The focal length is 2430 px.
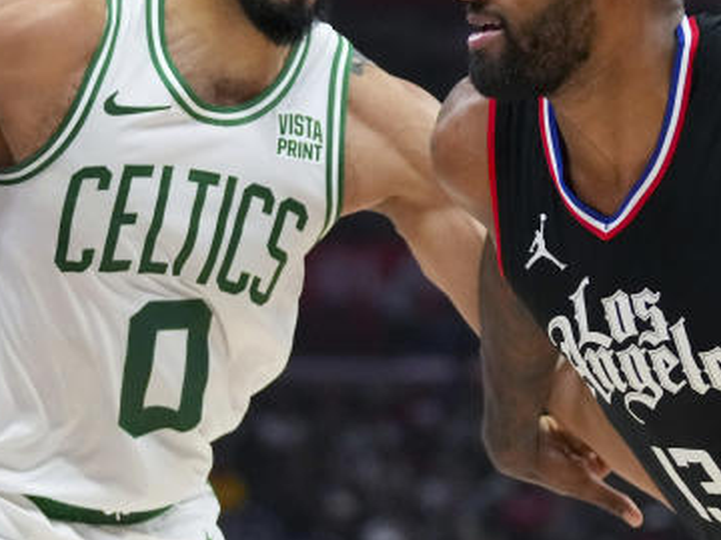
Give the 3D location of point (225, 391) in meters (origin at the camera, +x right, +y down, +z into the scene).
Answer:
(-0.25, 0.23, 4.58)

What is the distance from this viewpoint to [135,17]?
4590 millimetres

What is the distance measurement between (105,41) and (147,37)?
88mm

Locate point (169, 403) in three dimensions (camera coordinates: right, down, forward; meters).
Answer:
(-0.35, 0.25, 4.50)

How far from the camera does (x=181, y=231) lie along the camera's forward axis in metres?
4.46

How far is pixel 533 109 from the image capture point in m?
4.13

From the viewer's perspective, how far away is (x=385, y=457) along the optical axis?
892 inches

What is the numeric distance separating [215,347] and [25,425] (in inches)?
14.9

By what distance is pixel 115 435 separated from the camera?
4.46m

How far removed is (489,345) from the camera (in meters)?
4.44

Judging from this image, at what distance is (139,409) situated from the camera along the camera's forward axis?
4.47 metres

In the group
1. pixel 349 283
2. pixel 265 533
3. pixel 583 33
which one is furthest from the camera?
pixel 349 283

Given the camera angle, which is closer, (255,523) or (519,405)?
(519,405)

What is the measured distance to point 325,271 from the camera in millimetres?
24299

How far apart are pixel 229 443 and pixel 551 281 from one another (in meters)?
18.7

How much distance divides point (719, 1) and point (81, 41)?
20.7 m

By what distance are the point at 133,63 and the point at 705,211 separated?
1.22 meters

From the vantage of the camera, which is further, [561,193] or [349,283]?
[349,283]

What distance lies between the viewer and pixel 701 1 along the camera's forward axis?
2465 cm

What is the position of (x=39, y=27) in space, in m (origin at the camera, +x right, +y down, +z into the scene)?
(-0.58, -0.44, 4.44)

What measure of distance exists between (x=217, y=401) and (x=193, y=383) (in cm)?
7

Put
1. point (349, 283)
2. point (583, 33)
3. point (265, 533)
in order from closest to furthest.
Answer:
1. point (583, 33)
2. point (265, 533)
3. point (349, 283)

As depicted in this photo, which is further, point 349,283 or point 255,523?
point 349,283
